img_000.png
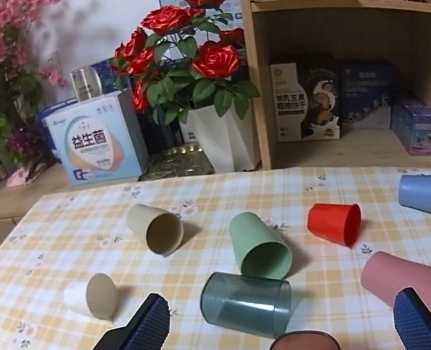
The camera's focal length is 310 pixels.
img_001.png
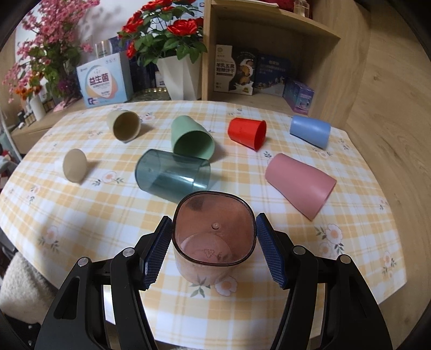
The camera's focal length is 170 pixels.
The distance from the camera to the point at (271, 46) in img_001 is 22 inches.
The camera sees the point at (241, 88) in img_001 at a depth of 25 inches.
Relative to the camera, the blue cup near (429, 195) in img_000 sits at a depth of 17 inches.
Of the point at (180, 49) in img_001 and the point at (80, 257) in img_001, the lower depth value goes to the point at (80, 257) in img_001.
